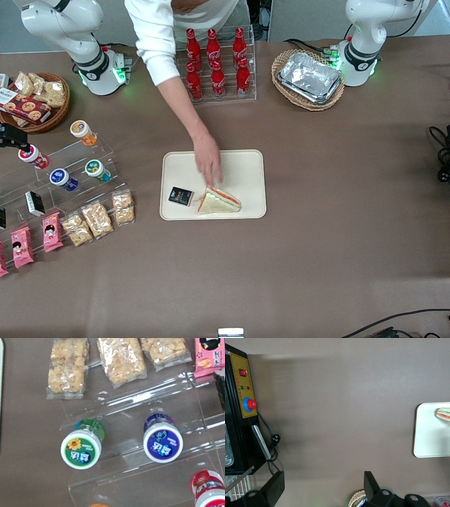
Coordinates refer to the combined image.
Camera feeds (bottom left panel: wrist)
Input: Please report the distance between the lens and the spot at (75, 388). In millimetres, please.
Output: 525 millimetres
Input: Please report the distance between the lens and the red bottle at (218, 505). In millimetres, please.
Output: 372 millimetres
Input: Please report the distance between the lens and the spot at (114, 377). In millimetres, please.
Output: 525 millimetres
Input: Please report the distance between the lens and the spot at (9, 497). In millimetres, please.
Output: 656 millimetres
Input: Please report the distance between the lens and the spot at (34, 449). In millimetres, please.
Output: 623 millimetres
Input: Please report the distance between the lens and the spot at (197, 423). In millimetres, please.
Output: 570 millimetres
